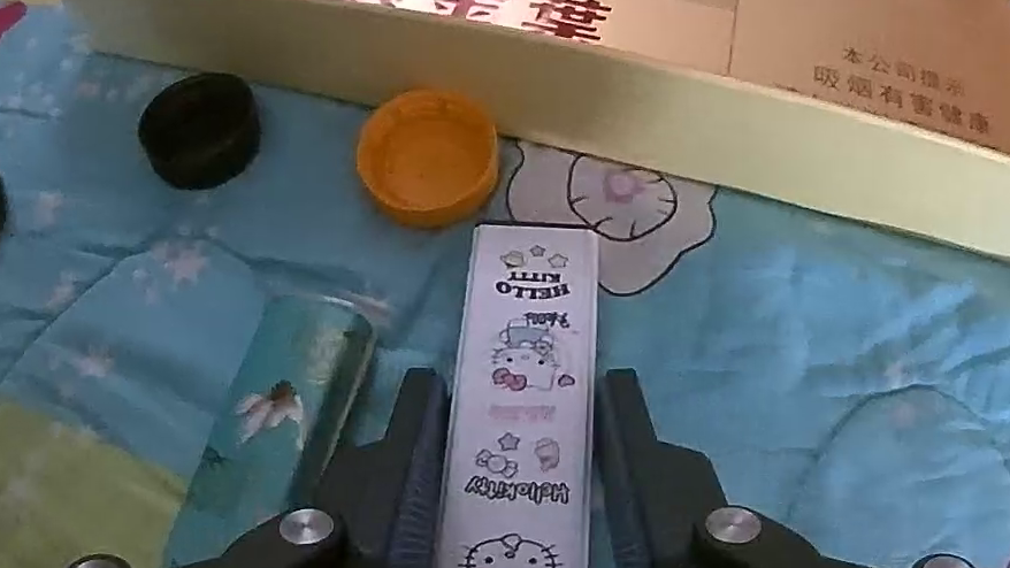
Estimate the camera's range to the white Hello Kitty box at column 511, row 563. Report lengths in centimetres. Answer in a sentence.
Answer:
Relative to the camera, the white Hello Kitty box at column 511, row 563 sits at a depth of 10.3 centimetres.
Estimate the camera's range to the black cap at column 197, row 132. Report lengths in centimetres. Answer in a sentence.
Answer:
Relative to the camera, the black cap at column 197, row 132 sits at a depth of 15.7 centimetres.
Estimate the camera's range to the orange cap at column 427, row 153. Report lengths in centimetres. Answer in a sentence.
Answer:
Relative to the camera, the orange cap at column 427, row 153 sits at a depth of 15.3 centimetres.
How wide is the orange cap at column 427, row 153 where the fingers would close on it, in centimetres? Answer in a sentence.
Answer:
The real width of the orange cap at column 427, row 153 is roughly 3.1 centimetres.
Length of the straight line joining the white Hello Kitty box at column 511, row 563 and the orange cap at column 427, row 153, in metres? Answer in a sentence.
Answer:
The direct distance between the white Hello Kitty box at column 511, row 563 and the orange cap at column 427, row 153 works out to 0.087 metres.
